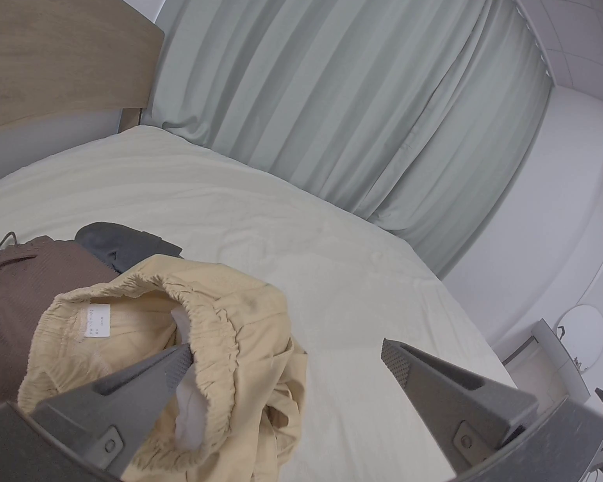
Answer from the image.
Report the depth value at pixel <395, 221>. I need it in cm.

About 141.4cm

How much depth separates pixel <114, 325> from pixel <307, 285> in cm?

About 30.1cm

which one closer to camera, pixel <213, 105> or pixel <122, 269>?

Pixel <122, 269>

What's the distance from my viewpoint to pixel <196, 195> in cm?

About 48.2cm

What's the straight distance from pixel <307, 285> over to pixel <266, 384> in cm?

About 31.5cm

